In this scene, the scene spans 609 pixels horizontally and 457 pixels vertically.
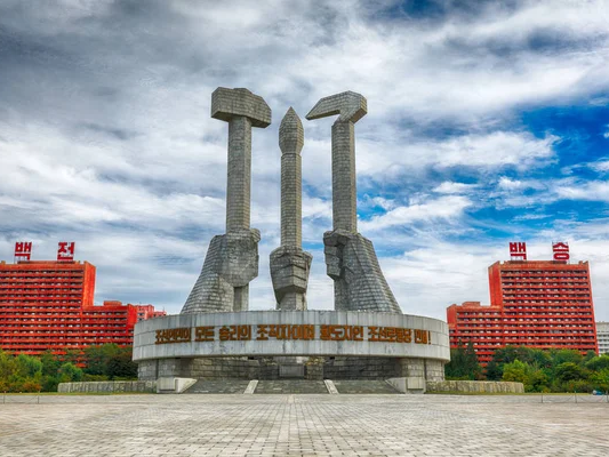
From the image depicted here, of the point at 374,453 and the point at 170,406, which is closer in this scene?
the point at 374,453

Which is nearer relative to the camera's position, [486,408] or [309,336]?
[486,408]

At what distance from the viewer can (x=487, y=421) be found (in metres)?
16.8

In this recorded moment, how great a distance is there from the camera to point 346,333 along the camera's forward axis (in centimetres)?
4330

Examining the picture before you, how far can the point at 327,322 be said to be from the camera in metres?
43.2

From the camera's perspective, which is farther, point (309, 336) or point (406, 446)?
point (309, 336)

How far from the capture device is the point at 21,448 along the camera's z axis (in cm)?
1070

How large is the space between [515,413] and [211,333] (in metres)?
26.9

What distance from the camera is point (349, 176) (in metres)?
58.2

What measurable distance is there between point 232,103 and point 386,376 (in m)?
29.3

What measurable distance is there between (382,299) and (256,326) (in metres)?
13.8

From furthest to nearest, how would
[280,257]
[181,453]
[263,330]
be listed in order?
[280,257] → [263,330] → [181,453]

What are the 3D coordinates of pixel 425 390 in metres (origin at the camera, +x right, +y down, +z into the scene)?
(7.54, 10.08, 37.81)

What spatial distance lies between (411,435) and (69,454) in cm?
686

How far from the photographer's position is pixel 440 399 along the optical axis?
29.6m

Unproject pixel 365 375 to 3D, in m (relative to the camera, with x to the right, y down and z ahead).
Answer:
(4.85, 11.78, 48.53)

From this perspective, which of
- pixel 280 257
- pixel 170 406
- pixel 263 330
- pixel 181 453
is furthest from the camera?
pixel 280 257

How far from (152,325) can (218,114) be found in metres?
22.3

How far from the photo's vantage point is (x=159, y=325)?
46.2 meters

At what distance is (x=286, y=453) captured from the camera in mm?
10136

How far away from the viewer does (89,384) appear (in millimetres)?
39363

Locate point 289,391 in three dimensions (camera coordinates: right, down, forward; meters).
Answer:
(-0.92, 9.99, 37.02)

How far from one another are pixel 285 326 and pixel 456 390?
12392 millimetres
